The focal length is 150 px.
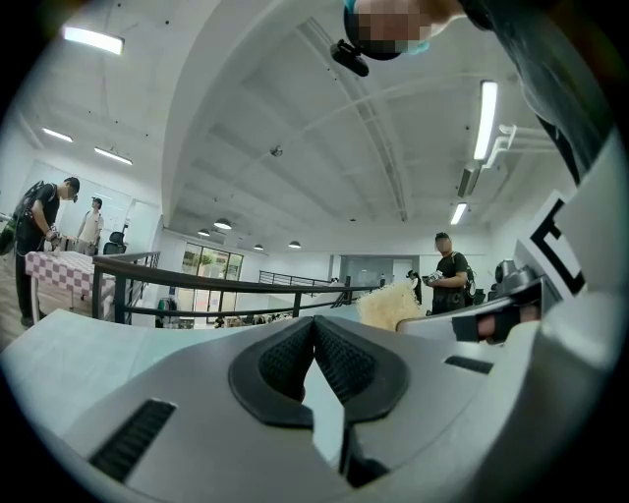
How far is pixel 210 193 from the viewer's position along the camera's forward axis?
3.946 metres

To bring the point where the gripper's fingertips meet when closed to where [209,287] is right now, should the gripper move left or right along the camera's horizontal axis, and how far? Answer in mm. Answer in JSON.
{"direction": "left", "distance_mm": 639}

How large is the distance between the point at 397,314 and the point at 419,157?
11.160 feet

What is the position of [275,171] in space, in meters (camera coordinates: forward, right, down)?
(3.276, -0.889, -1.818)

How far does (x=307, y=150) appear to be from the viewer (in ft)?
8.718

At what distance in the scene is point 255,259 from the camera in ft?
19.897

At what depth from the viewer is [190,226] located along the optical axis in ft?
15.589

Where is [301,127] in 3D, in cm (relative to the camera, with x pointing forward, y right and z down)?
(211.7, -19.6, -204.6)

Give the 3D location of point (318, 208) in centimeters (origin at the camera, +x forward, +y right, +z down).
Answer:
(484.1, 20.4, -128.0)

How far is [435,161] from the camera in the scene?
86.07 inches

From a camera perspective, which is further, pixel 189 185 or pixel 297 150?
pixel 189 185

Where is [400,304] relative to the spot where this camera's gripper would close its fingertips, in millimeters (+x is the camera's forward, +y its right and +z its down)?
(22, 81, 4)

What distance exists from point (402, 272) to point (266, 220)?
568.0 cm

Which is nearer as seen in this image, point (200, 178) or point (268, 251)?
point (200, 178)

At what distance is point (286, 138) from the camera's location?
7.756 feet

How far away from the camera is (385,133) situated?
5.996 feet

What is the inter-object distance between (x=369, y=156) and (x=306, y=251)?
169.69 inches

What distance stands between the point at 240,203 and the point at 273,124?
3155 mm

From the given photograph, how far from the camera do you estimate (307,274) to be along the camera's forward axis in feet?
19.457

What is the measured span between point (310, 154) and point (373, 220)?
140.14 inches

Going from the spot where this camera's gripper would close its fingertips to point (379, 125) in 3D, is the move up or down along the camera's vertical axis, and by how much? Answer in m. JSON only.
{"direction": "up", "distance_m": 1.847}

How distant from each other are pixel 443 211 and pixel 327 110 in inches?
180.00

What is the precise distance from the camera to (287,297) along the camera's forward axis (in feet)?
18.259

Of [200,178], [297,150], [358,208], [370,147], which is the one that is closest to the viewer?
[370,147]

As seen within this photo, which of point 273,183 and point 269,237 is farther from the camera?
point 269,237

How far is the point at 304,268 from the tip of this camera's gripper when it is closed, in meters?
5.963

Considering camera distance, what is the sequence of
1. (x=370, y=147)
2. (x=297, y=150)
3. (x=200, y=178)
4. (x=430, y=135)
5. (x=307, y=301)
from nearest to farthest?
1. (x=430, y=135)
2. (x=370, y=147)
3. (x=297, y=150)
4. (x=200, y=178)
5. (x=307, y=301)
